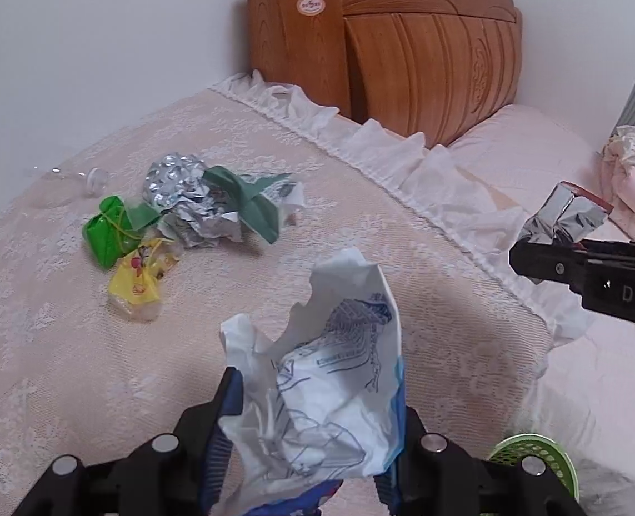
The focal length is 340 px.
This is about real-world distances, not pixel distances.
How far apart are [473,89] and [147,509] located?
1.153 meters

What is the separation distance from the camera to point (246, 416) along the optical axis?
0.079 meters

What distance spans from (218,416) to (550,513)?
0.089 metres

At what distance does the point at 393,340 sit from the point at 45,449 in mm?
261

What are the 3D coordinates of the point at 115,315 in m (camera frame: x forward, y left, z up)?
(0.241, 0.164, -0.043)

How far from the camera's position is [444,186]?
0.337 metres

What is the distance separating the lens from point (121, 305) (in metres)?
0.228

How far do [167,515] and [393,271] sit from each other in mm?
249

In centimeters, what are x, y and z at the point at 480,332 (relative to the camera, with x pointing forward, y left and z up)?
(24.1, -12.8, -5.5)

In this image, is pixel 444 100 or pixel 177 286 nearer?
pixel 177 286

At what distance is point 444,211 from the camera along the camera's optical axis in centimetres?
31.8

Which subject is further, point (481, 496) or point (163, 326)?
point (163, 326)

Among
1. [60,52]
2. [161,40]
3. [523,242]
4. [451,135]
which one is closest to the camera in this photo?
[523,242]

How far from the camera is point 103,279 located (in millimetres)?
262

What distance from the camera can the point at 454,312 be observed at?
0.252 m

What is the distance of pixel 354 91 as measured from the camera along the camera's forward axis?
22.76 inches

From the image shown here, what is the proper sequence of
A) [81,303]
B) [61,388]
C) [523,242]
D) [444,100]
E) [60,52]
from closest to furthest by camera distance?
[523,242], [61,388], [81,303], [60,52], [444,100]

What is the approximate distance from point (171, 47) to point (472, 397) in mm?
568

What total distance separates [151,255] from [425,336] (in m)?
0.215

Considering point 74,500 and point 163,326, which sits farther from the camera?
point 163,326

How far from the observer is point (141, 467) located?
59 millimetres

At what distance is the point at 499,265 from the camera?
0.917 feet

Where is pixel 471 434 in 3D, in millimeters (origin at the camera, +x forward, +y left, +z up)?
(192, -106, -114)
